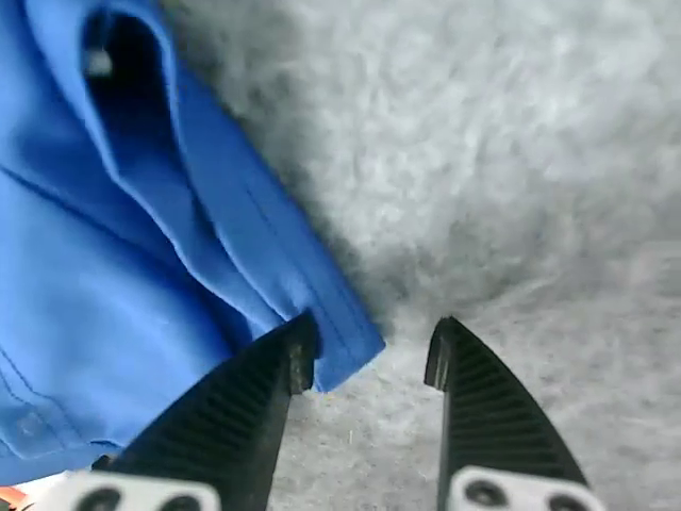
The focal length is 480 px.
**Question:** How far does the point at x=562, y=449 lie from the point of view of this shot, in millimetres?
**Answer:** Approximately 85 millimetres

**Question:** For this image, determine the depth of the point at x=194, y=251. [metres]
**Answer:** Approximately 0.117 metres

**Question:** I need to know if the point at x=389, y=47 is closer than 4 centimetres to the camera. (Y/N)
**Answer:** N

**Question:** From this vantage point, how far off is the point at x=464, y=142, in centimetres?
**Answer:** Approximately 9.3 centimetres

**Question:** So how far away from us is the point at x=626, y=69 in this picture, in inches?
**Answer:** Approximately 3.1 inches

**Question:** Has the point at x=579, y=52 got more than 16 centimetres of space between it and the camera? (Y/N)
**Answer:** N

